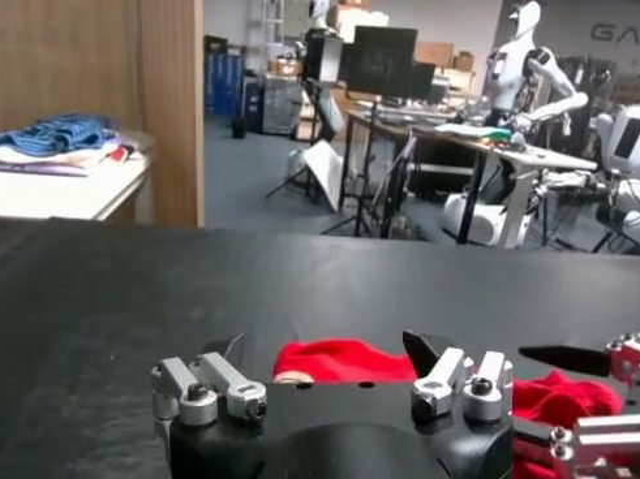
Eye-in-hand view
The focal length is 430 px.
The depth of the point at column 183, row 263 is 1.7 ft.
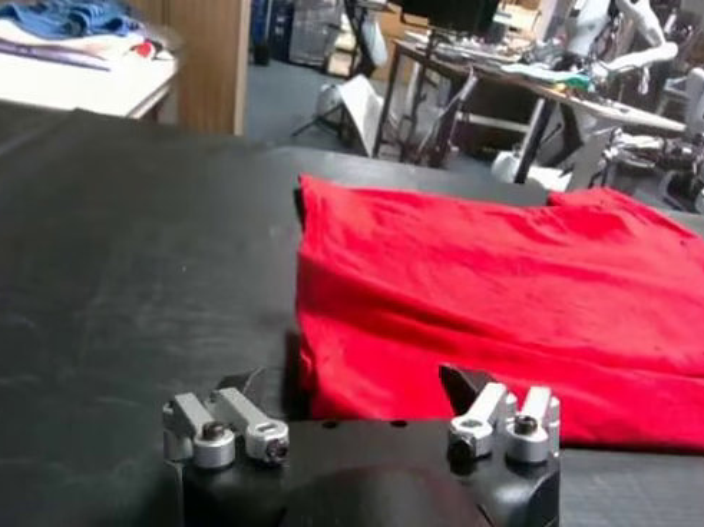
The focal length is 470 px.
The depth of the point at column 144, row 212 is 1.2 ft.
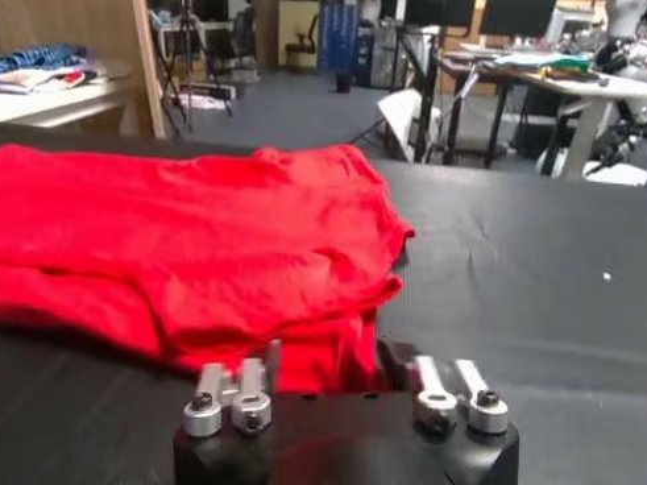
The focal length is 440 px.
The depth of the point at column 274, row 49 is 23.0 ft.
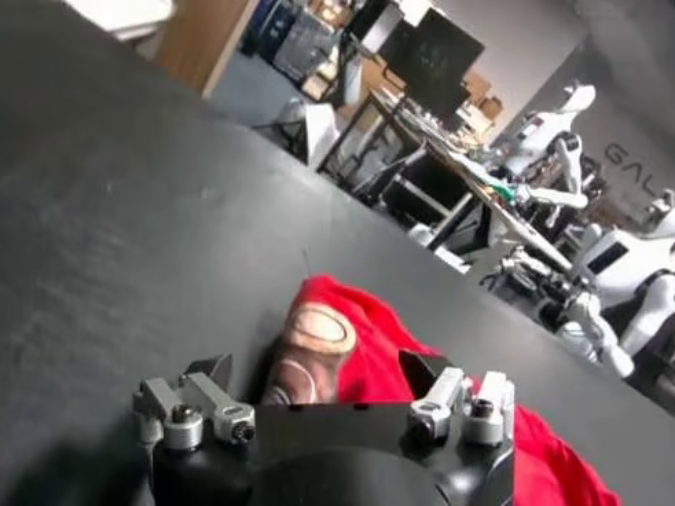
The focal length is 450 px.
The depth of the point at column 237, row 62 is 15.5 ft.
